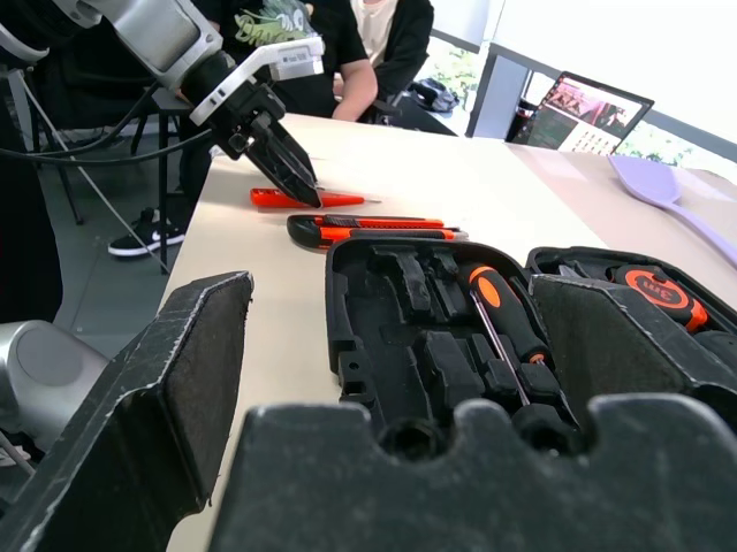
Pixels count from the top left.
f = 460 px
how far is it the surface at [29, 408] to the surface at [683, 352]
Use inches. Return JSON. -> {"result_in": 15.5}
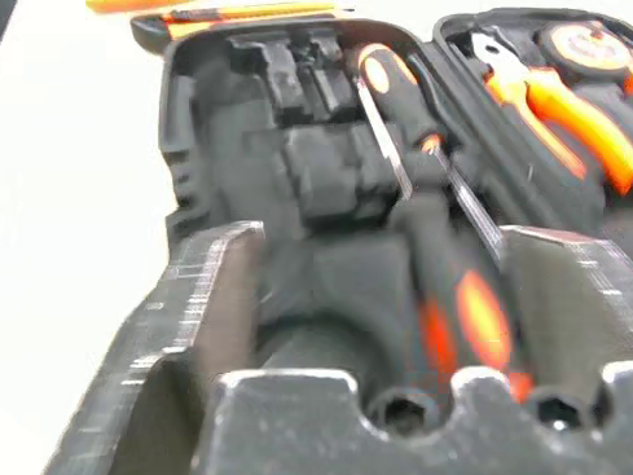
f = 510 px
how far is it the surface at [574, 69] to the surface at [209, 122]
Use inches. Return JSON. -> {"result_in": 7.9}
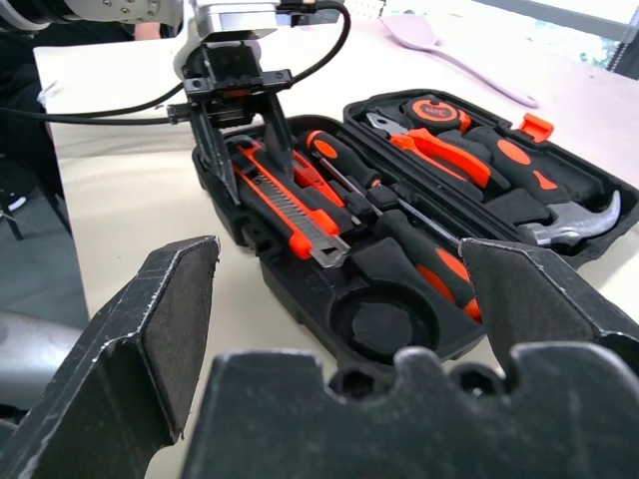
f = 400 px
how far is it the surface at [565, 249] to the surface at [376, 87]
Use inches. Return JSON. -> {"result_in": 11.9}
